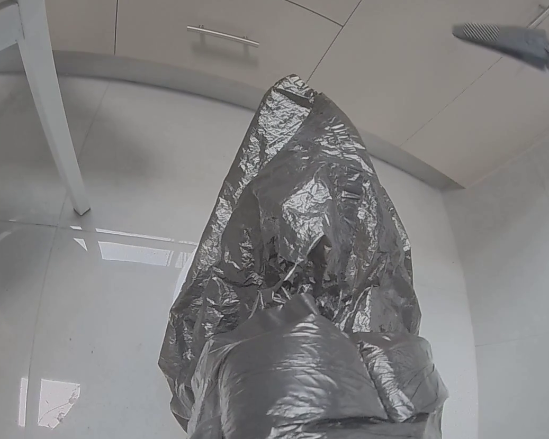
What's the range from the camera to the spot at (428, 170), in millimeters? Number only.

1029

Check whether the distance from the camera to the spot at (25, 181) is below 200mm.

No.

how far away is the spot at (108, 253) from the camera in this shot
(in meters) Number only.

0.434

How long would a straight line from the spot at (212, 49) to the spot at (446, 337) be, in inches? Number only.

39.9

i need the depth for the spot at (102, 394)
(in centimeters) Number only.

31.4

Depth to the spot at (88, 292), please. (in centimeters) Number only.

38.4

